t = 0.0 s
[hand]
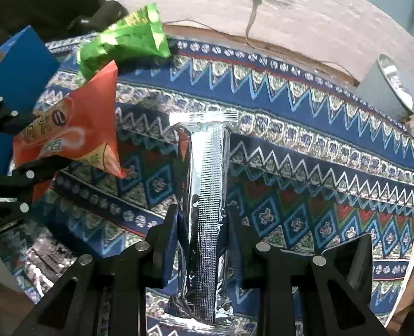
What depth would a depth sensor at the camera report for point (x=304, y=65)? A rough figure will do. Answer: approx. 0.65m
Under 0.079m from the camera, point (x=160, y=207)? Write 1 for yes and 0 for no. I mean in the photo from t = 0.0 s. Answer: 0
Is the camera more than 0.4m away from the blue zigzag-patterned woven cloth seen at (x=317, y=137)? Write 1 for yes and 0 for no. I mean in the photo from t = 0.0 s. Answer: 0
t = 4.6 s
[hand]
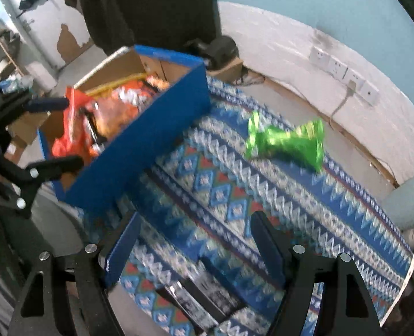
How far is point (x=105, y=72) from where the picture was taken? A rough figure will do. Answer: approx. 0.32m
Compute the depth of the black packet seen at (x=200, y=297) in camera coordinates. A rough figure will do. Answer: approx. 0.19m
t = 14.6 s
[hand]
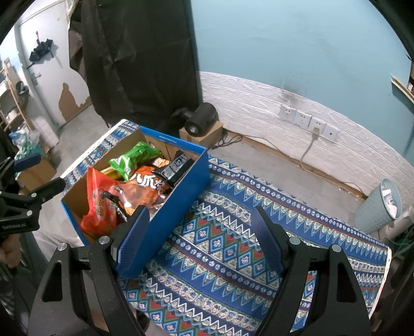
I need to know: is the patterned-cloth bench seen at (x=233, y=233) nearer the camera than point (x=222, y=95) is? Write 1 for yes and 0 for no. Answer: 1
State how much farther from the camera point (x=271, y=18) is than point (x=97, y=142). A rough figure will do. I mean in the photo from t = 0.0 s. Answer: approx. 0.40m
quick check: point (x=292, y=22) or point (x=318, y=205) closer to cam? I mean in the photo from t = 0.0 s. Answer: point (x=318, y=205)
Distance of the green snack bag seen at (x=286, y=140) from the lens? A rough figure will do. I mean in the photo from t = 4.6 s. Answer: approx. 0.24m
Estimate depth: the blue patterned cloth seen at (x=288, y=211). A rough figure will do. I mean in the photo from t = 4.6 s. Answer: approx. 0.26m
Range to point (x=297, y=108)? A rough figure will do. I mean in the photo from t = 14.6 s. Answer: approx. 0.64m
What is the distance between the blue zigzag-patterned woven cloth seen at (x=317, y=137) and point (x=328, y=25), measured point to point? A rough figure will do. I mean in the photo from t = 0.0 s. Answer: approx. 0.64m
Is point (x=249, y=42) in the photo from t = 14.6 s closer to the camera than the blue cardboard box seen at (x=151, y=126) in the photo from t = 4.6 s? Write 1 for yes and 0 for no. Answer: 0
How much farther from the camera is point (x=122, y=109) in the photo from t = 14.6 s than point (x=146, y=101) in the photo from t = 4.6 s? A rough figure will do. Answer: 0.39m
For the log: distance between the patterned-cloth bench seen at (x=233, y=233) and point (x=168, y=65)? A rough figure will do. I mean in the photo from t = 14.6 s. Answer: approx. 0.76m
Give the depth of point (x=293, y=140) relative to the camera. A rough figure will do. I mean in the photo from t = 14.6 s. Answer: approx. 0.78m
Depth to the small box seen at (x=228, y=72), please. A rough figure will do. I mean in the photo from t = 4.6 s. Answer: approx. 0.81m
